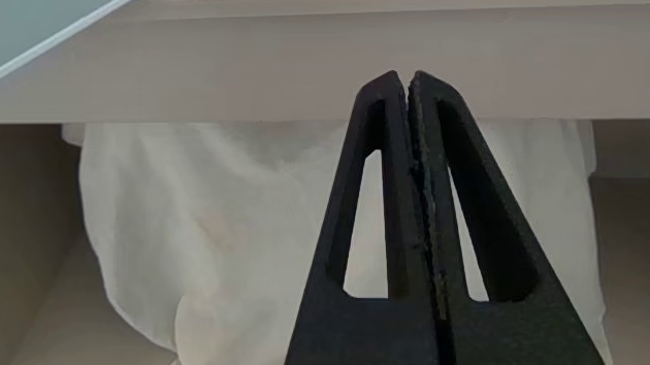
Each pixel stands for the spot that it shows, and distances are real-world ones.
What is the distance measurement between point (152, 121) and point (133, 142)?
0.547 ft

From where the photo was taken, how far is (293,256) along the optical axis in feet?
2.250

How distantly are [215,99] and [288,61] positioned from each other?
6.6 cm

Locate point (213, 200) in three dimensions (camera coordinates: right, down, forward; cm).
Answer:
(-11.1, 1.6, 66.9)

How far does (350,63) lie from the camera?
16.42 inches

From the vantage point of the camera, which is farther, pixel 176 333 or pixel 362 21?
pixel 176 333

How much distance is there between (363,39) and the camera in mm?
402

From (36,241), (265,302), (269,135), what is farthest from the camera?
(36,241)

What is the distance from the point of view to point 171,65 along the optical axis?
439 mm

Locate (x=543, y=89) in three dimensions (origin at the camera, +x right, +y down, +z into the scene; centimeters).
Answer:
(13.8, -6.0, 41.6)

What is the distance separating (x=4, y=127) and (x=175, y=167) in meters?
0.282

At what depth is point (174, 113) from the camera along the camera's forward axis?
18.66 inches

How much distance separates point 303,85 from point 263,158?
0.203 meters

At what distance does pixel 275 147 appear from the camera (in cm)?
62.3

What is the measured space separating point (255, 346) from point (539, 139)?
37.4 cm

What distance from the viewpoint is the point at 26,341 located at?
33.07 inches

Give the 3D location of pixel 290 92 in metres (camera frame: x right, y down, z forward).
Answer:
(-0.023, -0.061, 0.443)

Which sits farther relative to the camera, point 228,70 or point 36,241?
point 36,241

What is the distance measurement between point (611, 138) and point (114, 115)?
0.642 meters

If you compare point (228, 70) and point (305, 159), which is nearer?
point (228, 70)

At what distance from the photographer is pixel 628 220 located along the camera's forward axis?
842 mm

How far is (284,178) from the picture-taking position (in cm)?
63.9

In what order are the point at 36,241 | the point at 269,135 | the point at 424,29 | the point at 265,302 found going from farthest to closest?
the point at 36,241
the point at 265,302
the point at 269,135
the point at 424,29
